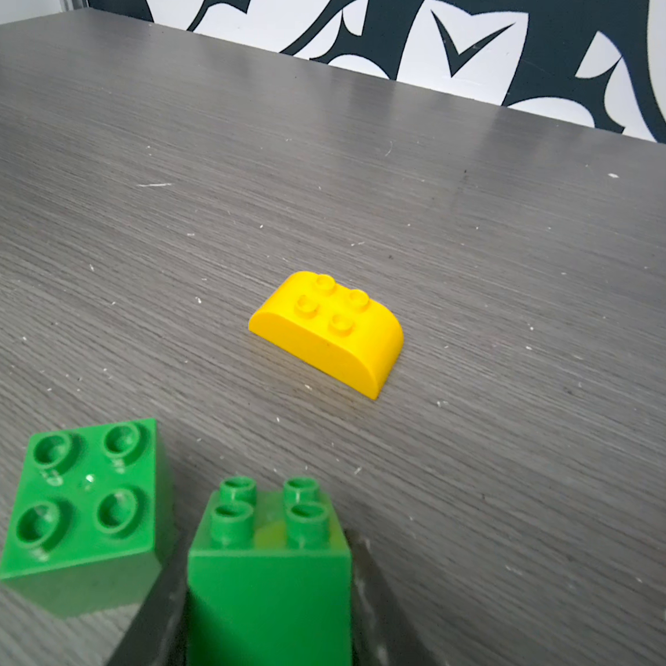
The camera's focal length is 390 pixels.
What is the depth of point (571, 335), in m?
0.186
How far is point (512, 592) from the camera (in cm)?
11.3
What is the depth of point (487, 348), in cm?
17.7
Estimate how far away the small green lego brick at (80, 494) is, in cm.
9.5
